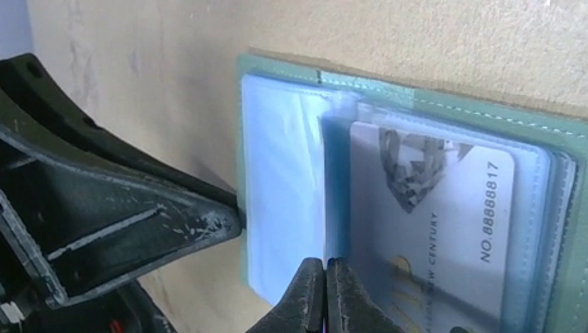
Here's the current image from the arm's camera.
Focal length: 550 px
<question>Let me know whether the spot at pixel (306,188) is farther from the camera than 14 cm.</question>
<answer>yes</answer>
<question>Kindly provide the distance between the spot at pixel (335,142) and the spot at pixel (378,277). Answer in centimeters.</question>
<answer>4.6 cm</answer>
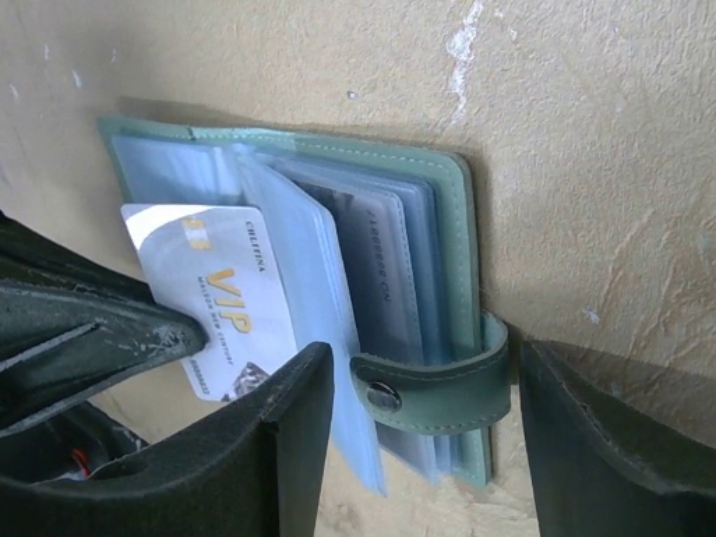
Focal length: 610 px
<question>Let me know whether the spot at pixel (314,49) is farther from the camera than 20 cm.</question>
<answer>no</answer>
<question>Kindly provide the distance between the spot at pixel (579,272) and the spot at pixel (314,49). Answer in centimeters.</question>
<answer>8.6 cm</answer>
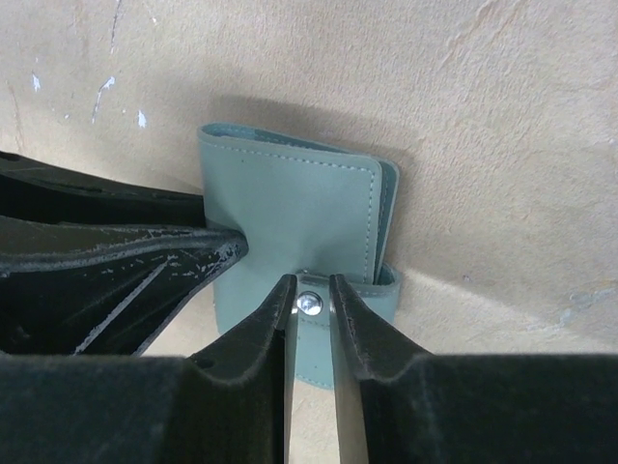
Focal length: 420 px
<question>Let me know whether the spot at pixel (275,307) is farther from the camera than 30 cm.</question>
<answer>no</answer>
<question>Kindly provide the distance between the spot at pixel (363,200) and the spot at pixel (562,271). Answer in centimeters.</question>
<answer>6.7 cm</answer>
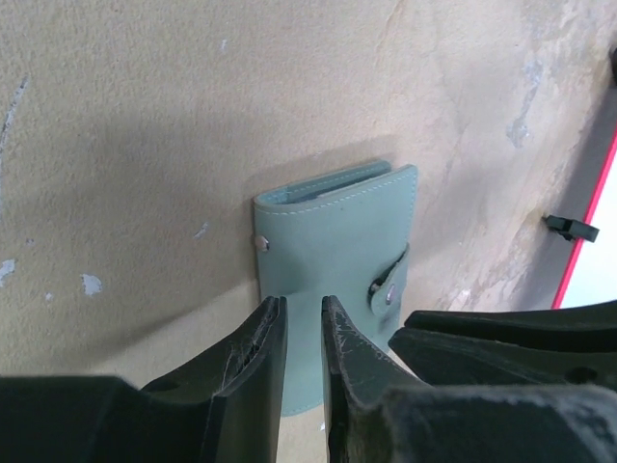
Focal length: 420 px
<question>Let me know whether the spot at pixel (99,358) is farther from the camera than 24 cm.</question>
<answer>no</answer>
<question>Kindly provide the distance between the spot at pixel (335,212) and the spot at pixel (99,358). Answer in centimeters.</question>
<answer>9.3 cm</answer>
